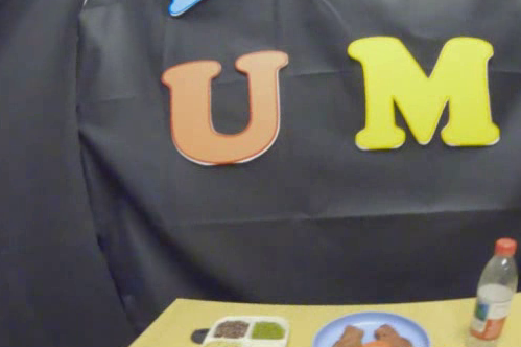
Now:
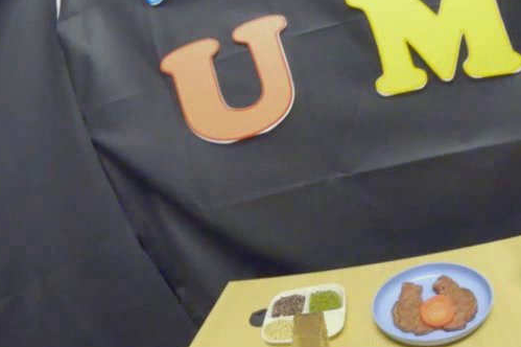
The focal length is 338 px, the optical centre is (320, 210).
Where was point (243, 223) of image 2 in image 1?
[201, 244]
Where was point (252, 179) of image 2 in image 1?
[219, 204]
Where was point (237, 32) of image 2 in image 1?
[241, 61]
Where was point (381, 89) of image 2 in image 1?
[360, 142]
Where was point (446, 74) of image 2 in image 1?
[423, 138]
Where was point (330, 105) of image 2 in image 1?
[309, 148]
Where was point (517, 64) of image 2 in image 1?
[492, 136]
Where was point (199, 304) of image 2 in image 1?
[143, 314]
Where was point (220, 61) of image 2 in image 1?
[218, 84]
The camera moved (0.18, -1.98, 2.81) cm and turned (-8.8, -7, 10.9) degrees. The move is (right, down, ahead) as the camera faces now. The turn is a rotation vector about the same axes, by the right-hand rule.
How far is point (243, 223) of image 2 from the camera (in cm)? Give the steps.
Same point in image 1: (201, 244)
Lens distortion: too large to triangulate
Depth by eye ≈ 85.8 cm
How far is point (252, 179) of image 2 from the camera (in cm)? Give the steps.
Same point in image 1: (219, 204)
Lens distortion: too large to triangulate
Depth by eye ≈ 81.5 cm
